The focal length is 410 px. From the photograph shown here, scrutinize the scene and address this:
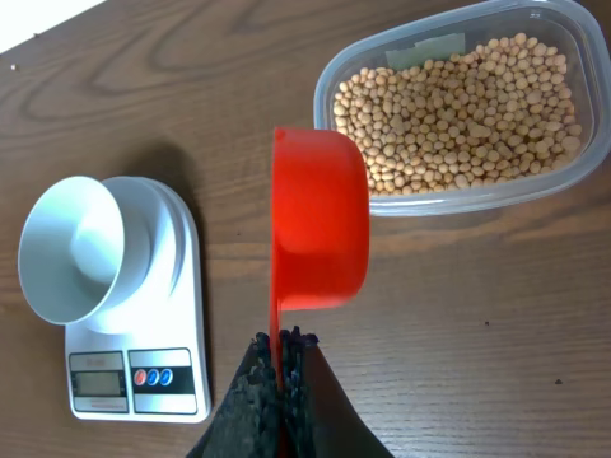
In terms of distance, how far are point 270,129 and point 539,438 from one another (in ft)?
0.979

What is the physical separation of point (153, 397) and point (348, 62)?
1.015ft

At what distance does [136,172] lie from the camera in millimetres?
411

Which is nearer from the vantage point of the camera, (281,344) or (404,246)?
(281,344)

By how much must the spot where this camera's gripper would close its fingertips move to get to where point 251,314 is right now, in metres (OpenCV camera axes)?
(-0.038, 0.038, 0.251)

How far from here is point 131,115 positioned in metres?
0.426

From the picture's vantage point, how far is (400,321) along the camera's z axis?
30.7 centimetres

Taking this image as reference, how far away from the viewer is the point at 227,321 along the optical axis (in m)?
0.352

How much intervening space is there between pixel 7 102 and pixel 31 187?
0.139m

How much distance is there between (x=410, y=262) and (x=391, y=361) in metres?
0.073

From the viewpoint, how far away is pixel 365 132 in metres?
0.275

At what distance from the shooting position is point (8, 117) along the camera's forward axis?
1.640ft

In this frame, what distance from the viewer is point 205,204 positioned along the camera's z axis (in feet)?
1.239

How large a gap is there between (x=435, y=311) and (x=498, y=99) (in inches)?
5.70

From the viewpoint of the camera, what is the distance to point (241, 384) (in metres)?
0.076

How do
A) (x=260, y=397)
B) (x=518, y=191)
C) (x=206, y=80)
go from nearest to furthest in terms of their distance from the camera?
(x=260, y=397) < (x=518, y=191) < (x=206, y=80)

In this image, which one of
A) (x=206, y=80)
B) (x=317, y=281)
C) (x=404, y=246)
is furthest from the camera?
(x=206, y=80)

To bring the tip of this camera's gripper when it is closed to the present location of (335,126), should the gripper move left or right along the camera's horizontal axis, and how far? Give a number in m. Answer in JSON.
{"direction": "right", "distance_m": 0.028}

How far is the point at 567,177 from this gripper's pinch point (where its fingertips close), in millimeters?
203

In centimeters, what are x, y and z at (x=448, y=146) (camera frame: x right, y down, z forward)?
(8.8, -5.1, 26.3)

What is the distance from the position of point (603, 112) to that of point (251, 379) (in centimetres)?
23.7

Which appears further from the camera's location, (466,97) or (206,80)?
(206,80)

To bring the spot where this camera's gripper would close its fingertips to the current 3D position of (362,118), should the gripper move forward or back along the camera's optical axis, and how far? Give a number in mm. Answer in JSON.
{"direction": "forward", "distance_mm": 182}

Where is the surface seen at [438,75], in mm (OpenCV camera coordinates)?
(87, -101, 278)

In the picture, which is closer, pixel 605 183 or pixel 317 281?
pixel 317 281

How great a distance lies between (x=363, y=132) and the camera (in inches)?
10.82

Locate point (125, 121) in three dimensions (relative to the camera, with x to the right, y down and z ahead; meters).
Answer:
(-0.194, -0.116, 0.428)
